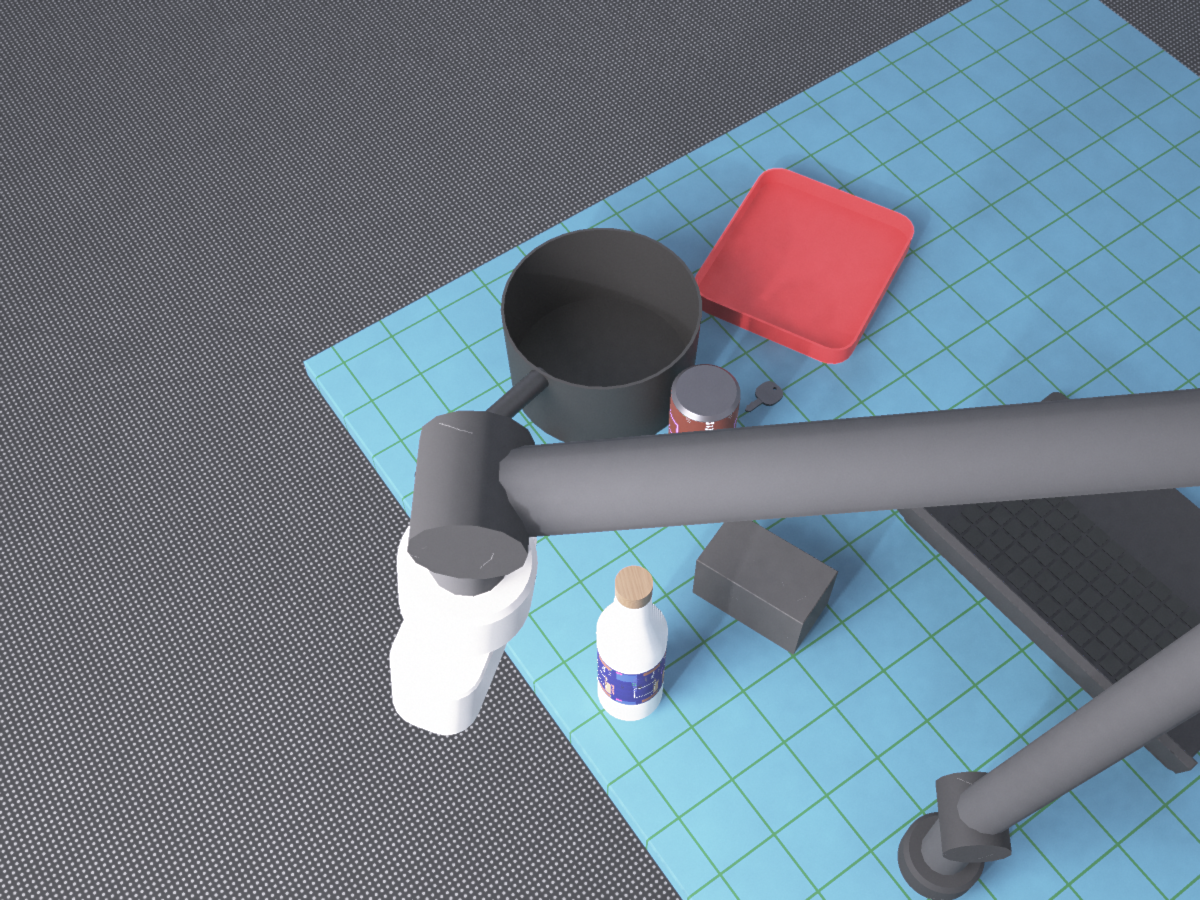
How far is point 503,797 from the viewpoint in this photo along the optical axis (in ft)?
6.563

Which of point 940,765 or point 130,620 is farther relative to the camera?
point 130,620

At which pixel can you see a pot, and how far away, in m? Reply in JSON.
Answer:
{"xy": [598, 334], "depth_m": 1.455}

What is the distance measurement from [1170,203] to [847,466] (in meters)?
1.174

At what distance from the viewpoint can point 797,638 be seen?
4.051 ft

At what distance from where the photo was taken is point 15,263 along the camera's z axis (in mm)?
2527

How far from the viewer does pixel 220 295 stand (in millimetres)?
2485

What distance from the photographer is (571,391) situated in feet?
4.253

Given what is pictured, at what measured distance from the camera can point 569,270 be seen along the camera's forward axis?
143.1cm

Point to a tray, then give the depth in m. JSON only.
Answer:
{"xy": [804, 265], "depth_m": 1.503}

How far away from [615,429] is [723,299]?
0.742ft

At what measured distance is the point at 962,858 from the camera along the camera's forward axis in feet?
3.442

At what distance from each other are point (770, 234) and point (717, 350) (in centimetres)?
17.1

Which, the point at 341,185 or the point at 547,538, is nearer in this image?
the point at 547,538

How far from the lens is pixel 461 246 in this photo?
8.336 ft

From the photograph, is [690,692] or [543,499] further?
[690,692]

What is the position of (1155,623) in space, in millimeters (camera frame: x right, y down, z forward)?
(523, 163, 1268)

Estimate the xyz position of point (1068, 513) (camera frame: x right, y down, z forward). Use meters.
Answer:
(0.462, 0.063, 1.329)

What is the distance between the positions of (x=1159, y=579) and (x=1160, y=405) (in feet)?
2.693
